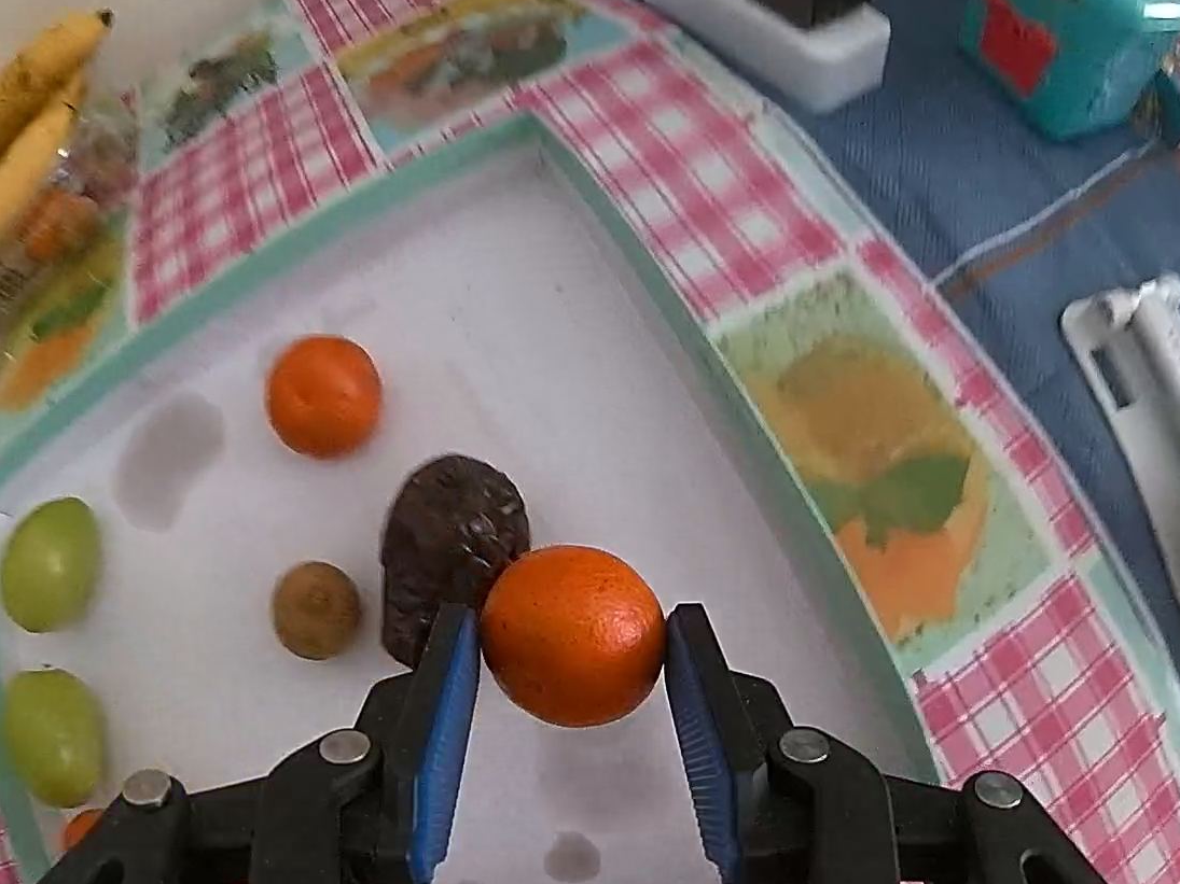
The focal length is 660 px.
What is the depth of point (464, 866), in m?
0.151
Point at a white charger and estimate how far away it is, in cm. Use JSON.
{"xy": [822, 66], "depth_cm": 19.5}
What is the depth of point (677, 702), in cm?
10.8
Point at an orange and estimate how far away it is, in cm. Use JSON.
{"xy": [570, 629], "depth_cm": 10.8}
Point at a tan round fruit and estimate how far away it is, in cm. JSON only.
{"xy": [319, 609], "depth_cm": 15.8}
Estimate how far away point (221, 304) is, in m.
0.200
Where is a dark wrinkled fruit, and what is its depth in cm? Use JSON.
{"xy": [457, 528], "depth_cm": 14.8}
